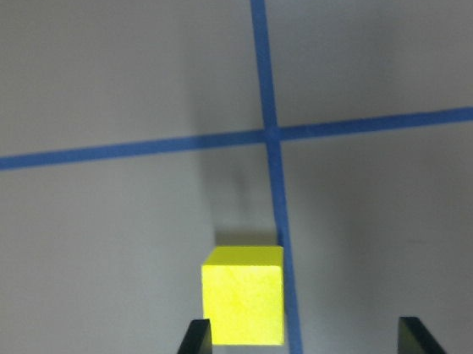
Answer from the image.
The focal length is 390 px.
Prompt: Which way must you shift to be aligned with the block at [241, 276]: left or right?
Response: left

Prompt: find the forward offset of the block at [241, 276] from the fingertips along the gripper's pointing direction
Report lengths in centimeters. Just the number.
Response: 7.8

